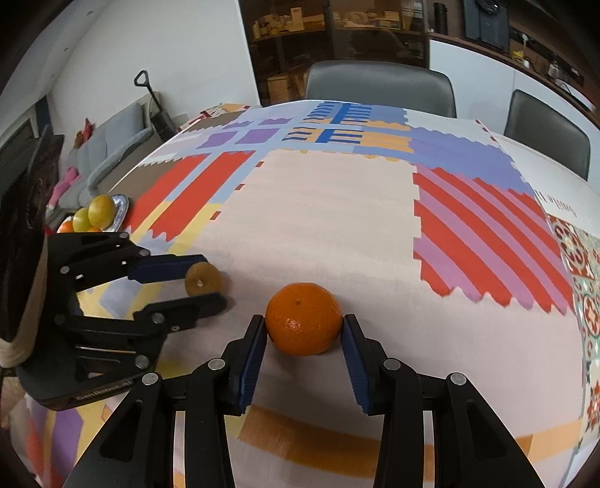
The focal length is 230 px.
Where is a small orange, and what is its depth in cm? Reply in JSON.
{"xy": [303, 317], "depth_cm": 10.2}
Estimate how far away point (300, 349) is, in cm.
10.3
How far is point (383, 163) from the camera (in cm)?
24.2
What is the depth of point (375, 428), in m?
0.094
